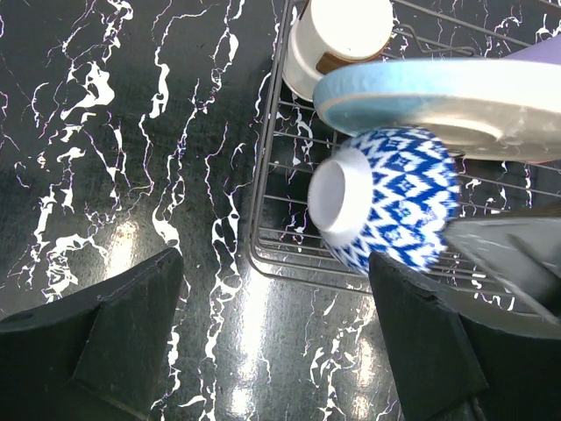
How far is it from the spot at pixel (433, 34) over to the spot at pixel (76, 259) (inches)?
17.3 inches
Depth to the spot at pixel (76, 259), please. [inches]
11.5 inches
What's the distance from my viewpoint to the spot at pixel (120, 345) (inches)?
3.5 inches
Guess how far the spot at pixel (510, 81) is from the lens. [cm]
16.6 centimeters
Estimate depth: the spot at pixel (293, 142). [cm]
34.3 centimeters
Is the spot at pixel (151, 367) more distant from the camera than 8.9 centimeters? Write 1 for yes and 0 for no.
1
